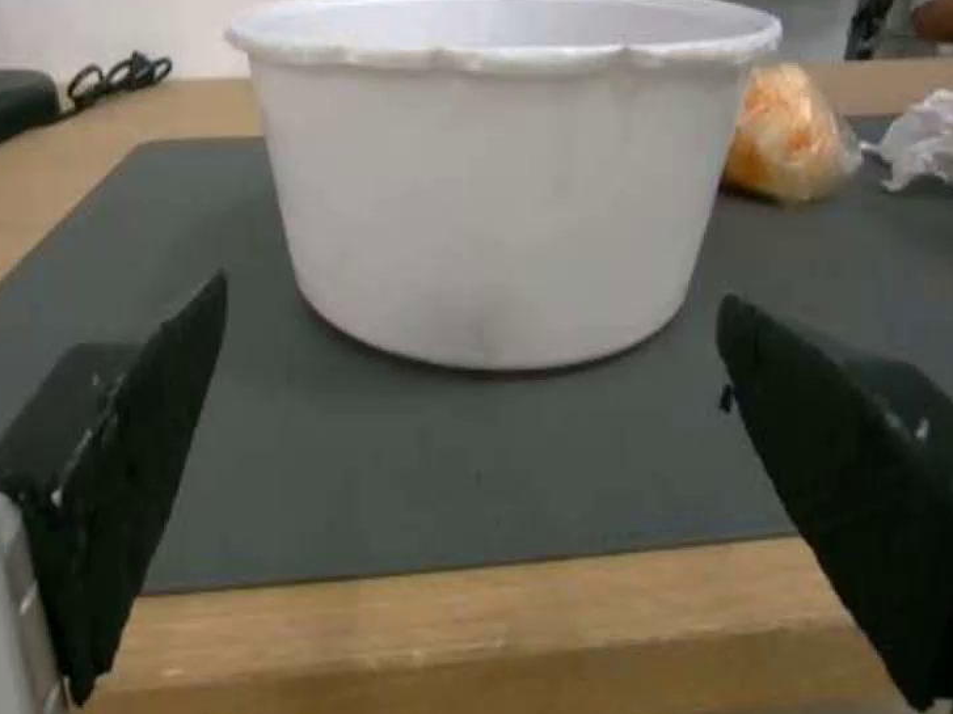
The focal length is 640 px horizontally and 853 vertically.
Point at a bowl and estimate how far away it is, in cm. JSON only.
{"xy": [501, 167], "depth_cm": 20.8}
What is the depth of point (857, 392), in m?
0.089
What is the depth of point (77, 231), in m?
0.368
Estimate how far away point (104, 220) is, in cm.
38.3
